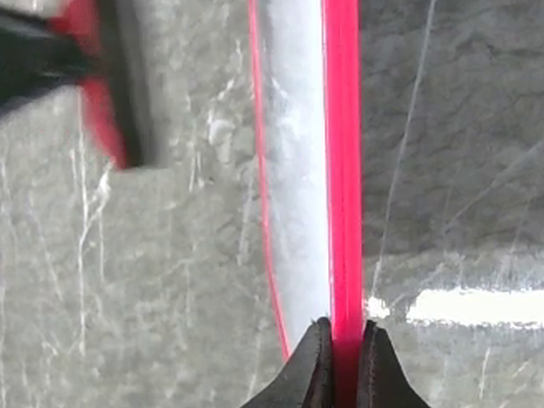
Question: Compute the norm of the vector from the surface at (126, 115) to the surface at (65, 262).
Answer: about 0.385 m

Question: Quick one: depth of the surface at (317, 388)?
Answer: about 0.102 m

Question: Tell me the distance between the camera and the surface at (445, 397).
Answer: about 0.348 m

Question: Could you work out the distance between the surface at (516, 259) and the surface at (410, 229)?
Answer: about 0.062 m

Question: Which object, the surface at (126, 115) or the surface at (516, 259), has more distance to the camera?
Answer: the surface at (516, 259)

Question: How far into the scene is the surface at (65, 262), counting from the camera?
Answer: about 0.592 m

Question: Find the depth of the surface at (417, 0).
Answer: about 0.328 m

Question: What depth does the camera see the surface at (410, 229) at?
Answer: about 0.349 m

